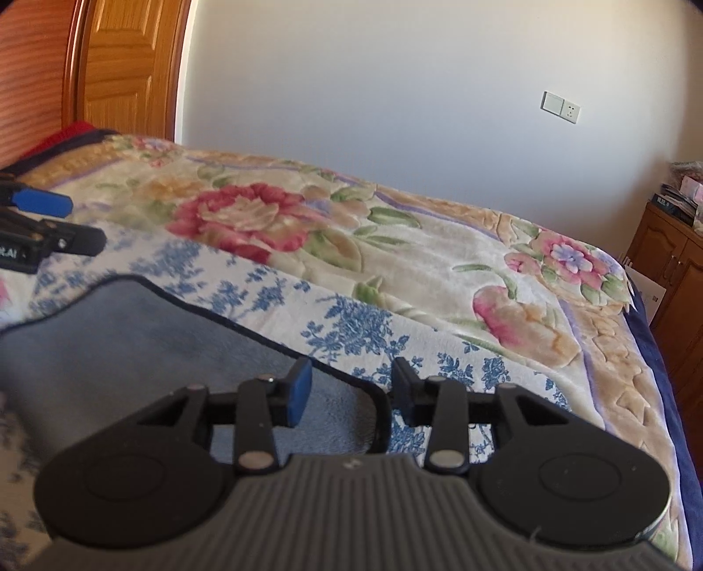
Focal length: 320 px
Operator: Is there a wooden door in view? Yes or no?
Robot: Yes
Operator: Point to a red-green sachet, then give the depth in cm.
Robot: I can't spot any red-green sachet.
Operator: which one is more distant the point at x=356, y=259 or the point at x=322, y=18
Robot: The point at x=322, y=18
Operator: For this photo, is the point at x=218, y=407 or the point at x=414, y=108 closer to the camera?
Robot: The point at x=218, y=407
